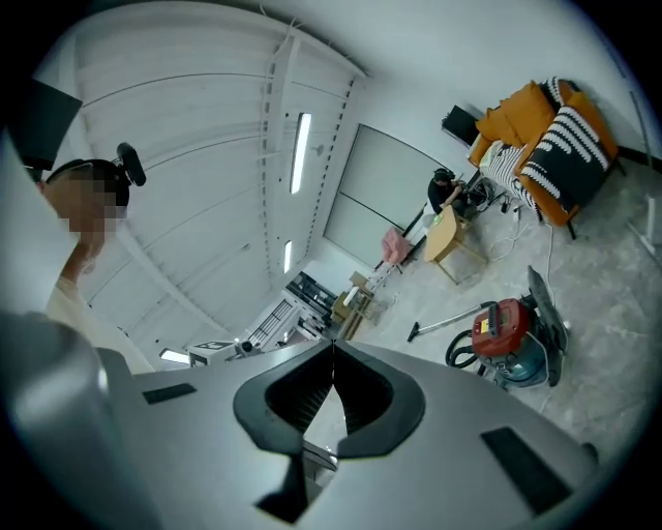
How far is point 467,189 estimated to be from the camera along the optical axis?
1.68 meters

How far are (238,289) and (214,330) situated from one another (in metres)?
1.16

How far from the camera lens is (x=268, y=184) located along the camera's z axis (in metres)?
2.14

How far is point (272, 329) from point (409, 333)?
222.76 inches

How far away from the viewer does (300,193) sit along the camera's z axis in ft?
10.47

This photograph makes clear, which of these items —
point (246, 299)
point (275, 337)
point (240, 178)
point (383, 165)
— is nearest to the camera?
point (240, 178)

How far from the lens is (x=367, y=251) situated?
15.585 feet

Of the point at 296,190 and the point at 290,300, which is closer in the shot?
the point at 296,190

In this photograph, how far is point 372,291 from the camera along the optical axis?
4.96m

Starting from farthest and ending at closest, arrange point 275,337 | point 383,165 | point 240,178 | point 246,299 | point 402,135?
point 275,337, point 246,299, point 383,165, point 402,135, point 240,178

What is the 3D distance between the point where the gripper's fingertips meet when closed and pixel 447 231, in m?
1.78

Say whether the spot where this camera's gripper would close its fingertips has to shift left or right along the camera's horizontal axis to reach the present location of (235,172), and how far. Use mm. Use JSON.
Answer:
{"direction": "left", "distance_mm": 1185}

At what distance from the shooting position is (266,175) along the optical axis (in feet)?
6.67

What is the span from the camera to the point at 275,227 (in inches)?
109.55

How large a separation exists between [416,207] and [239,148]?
351.3 centimetres

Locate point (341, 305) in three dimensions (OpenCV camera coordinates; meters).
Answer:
(0.409, 1.503, 5.683)

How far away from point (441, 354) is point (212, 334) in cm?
416.2

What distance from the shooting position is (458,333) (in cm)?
101.4

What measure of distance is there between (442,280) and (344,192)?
3191mm

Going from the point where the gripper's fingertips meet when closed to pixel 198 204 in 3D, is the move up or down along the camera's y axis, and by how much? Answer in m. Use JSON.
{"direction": "up", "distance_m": 0.758}

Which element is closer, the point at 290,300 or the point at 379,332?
the point at 379,332

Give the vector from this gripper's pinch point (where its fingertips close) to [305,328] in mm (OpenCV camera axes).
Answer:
(-1089, 2693, 6352)

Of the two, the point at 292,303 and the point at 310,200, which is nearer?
the point at 310,200

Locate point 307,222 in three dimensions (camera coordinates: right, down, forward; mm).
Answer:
(-668, -1258, 4381)

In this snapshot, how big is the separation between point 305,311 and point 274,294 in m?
2.18

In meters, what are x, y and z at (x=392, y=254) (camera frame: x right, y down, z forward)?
(1.490, -0.276, 3.611)

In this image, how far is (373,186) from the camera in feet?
11.20
